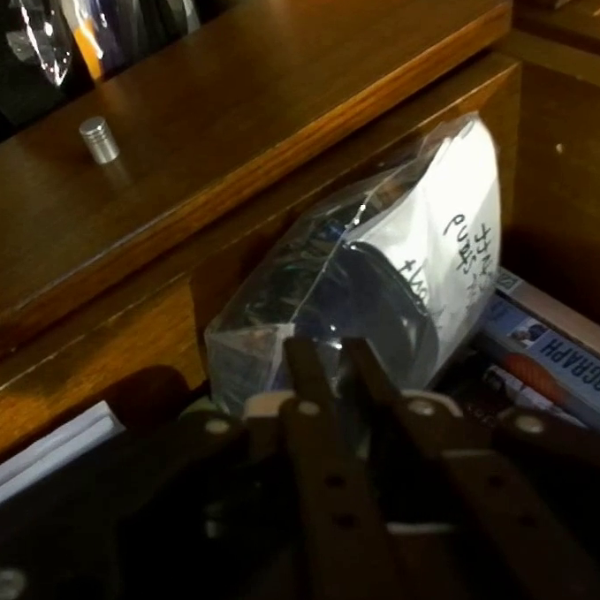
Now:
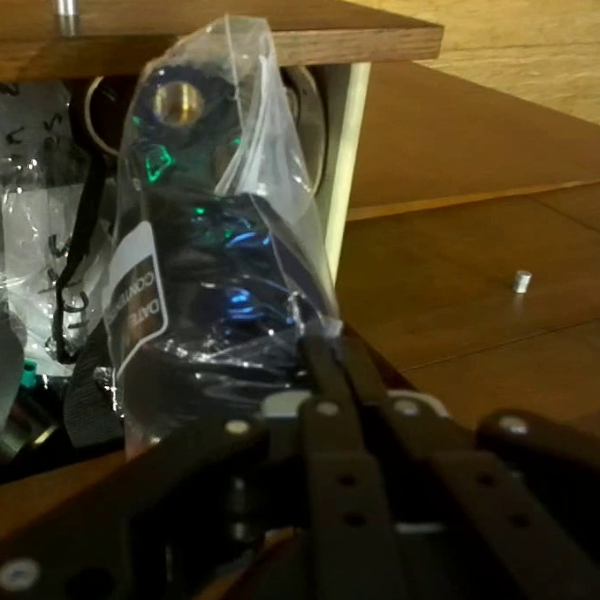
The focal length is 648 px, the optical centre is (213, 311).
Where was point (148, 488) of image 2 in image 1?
on the gripper
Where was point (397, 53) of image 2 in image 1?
out of view
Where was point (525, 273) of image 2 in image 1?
out of view
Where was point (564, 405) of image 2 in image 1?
out of view
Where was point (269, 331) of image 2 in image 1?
moved
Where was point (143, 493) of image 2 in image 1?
on the gripper
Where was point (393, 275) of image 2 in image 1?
out of view
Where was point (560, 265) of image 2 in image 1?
out of view
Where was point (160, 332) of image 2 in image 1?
out of view
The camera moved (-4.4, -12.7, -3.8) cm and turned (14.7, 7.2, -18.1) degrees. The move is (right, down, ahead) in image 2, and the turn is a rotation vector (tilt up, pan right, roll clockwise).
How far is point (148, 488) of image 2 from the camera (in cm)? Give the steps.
In image 1: it moves with the camera, so can't triangulate
Depth ~ 10.3 cm
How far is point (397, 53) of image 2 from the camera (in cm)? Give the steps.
In image 1: out of view, so can't triangulate
Depth ~ 32.0 cm
